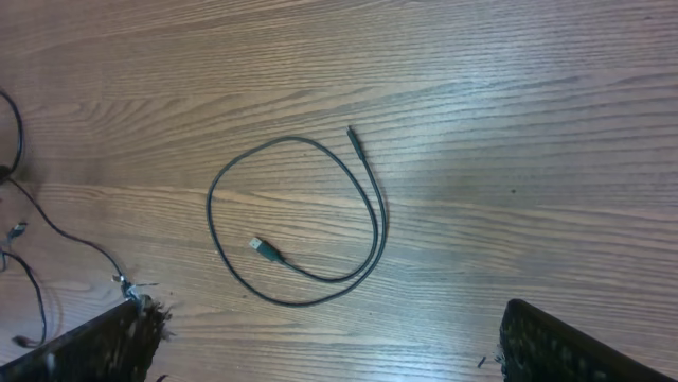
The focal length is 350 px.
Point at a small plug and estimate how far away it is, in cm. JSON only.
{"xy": [265, 248], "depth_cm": 42.5}
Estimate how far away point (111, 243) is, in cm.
51.8
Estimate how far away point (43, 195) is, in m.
0.56
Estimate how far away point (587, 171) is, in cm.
31.2
